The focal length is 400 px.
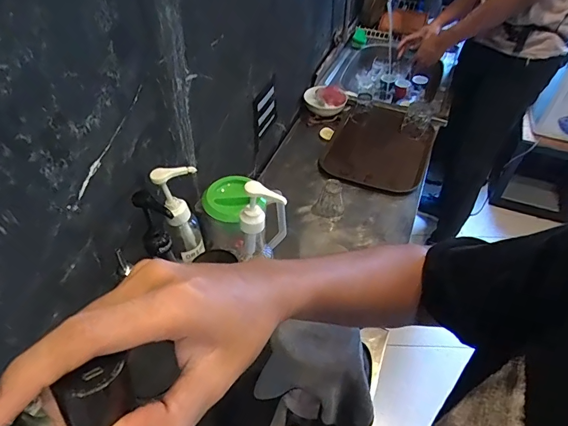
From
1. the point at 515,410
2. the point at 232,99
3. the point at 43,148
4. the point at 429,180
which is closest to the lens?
the point at 515,410

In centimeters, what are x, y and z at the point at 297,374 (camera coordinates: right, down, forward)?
(1.9, 22.7, 55.5)

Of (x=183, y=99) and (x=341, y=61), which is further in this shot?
(x=341, y=61)

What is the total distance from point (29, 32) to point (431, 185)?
210.7 centimetres

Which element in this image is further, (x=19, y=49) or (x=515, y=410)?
(x=19, y=49)

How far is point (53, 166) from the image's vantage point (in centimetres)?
48.0

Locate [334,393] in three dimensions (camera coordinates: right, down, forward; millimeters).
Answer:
(73, 258, 566)

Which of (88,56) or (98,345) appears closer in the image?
(98,345)

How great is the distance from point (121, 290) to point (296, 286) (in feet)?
0.392

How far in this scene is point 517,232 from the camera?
2150mm

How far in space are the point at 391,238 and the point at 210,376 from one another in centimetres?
89.8

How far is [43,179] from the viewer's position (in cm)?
47.3

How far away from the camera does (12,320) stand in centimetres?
49.0

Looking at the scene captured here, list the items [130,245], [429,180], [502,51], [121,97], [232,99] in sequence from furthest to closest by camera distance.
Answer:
[429,180] → [502,51] → [232,99] → [130,245] → [121,97]

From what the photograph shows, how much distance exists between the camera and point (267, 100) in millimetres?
1048

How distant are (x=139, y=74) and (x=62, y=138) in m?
0.156

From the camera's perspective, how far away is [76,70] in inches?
18.51

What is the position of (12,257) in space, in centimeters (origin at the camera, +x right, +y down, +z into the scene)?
(-31.6, 5.2, 46.0)

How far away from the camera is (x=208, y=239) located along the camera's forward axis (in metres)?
0.906

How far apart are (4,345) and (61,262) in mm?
116

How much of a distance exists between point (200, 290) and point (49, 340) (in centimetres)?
6.7

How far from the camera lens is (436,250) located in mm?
380

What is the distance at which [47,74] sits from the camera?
0.438 m
